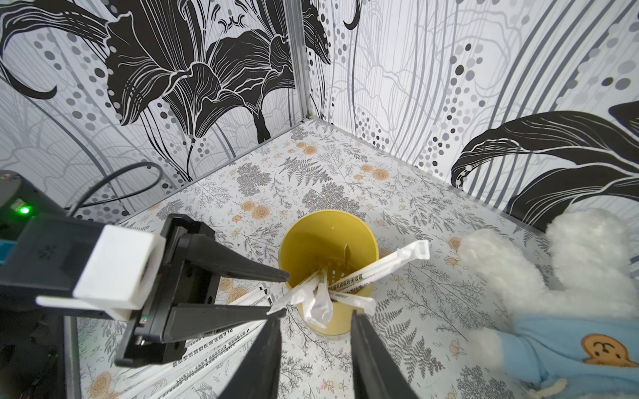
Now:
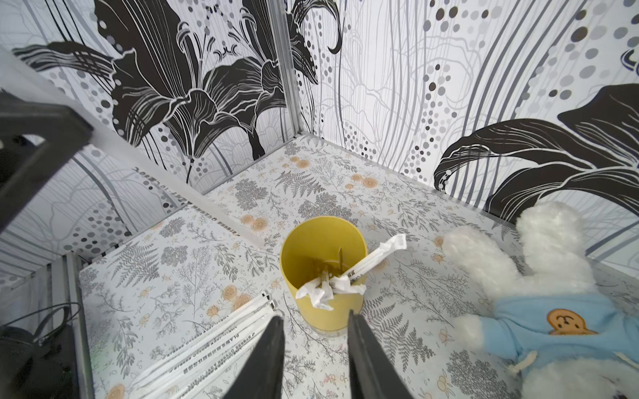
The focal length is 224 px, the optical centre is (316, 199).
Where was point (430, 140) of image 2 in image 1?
[451, 131]
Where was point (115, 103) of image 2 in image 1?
[110, 72]
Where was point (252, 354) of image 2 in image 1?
on the gripper
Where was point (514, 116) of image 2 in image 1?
[554, 107]
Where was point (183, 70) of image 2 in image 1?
[184, 40]
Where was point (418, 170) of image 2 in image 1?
[435, 163]
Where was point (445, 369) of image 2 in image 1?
[454, 386]
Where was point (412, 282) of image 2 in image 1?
[422, 286]
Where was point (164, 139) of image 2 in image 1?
[163, 115]
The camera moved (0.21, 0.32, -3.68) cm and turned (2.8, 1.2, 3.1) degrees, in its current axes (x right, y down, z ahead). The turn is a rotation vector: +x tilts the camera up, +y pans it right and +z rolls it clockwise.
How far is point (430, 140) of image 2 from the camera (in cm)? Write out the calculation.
In image 1: (451, 131)
Lens distortion: small
With the camera's turn undone = (451, 131) rotated by (-2.8, -1.2, -3.1) degrees = (439, 137)
Parallax in x = 439 - 430 = 9 px, too small to triangulate
Estimated depth: about 53.0 cm
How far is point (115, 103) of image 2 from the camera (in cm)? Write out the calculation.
In image 1: (110, 72)
Lens distortion: small, but non-square pixels can throw off triangulation
Estimated depth: about 49.8 cm
